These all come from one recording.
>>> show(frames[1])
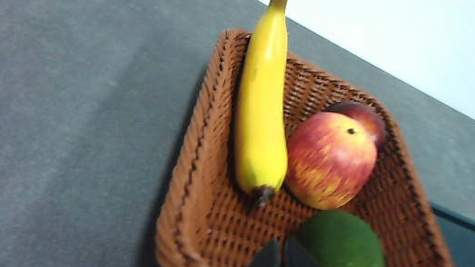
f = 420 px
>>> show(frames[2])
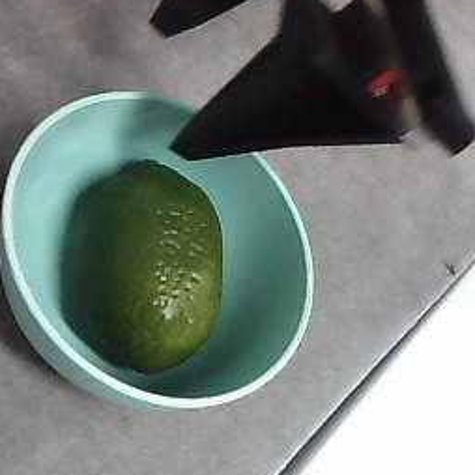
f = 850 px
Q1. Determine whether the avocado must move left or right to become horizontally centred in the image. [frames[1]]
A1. left

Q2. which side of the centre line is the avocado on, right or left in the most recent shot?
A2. left

